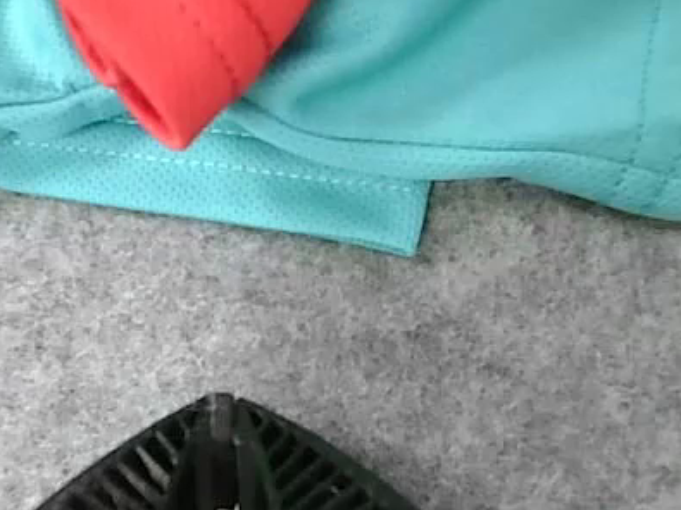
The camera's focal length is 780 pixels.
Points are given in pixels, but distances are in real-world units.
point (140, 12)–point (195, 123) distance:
1.4 cm
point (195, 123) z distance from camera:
9.6 cm
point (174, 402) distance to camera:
13.6 cm
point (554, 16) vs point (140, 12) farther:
Point (554, 16)
